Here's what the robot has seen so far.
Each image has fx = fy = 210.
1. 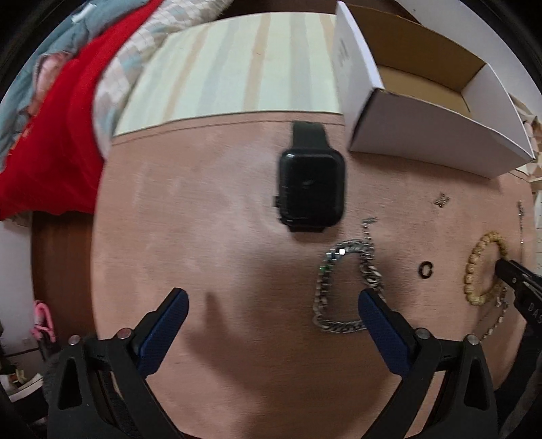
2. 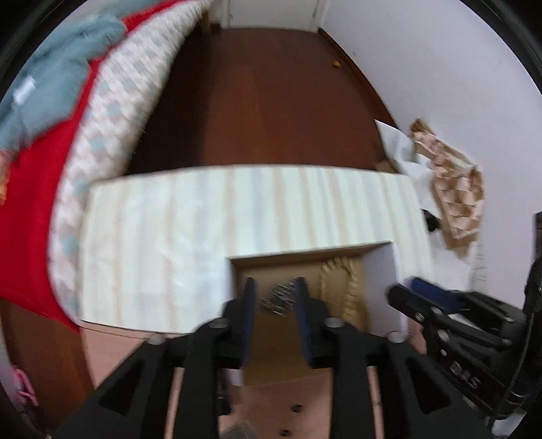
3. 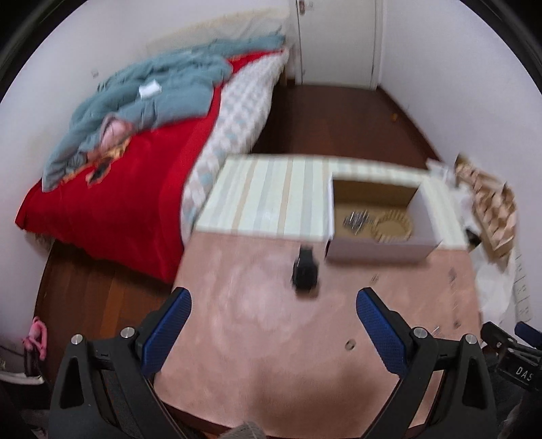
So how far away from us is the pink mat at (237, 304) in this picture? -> 296 millimeters
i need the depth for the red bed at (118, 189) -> 403 millimeters
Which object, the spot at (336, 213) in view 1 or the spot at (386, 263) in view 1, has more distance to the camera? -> The spot at (386, 263) in view 1
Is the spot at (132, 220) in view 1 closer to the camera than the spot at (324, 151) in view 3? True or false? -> True
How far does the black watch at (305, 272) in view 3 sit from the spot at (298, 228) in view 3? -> 108 millimeters
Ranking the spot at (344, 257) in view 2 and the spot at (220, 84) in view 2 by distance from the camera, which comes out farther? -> The spot at (220, 84) in view 2
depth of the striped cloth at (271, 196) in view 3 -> 404 millimeters
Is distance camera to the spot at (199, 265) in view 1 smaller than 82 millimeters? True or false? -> False
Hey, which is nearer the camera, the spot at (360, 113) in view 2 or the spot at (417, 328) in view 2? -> The spot at (417, 328) in view 2
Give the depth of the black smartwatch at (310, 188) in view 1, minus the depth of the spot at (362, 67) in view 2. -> -917 millimeters
